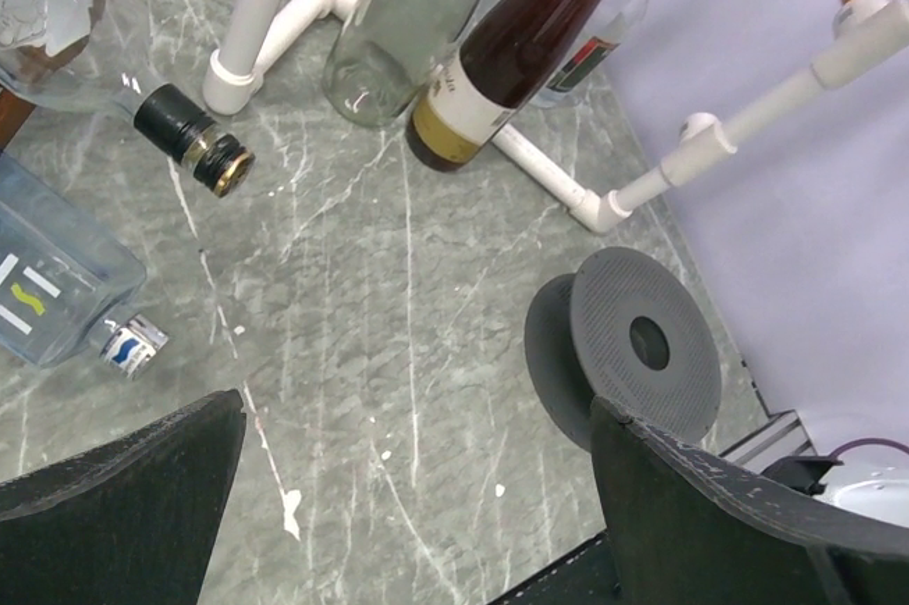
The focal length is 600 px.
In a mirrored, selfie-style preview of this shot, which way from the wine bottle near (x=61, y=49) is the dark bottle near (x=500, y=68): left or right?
left
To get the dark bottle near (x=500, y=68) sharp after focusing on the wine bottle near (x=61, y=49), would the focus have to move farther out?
yes
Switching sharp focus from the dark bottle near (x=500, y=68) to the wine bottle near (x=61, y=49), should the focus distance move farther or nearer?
nearer
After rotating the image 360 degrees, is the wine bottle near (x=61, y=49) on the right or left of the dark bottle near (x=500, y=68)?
left
